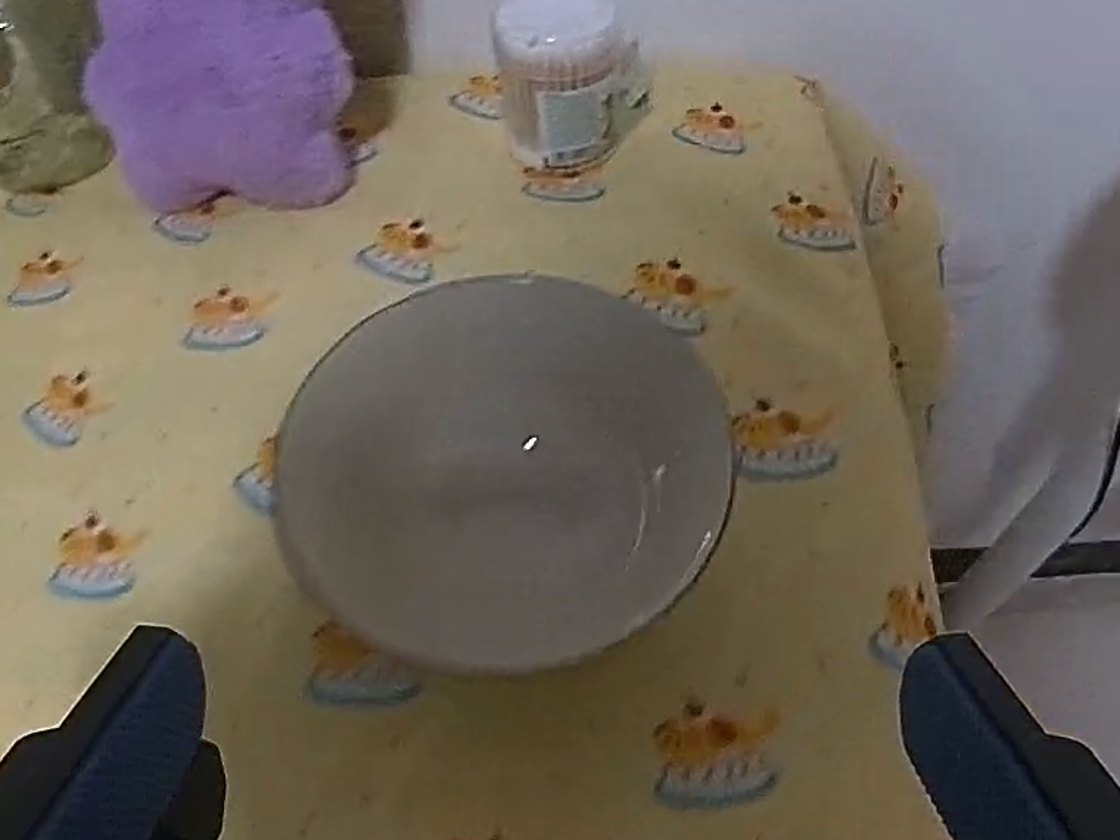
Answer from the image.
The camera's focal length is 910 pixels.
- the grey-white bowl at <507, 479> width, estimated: 12.7cm
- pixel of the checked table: not in view
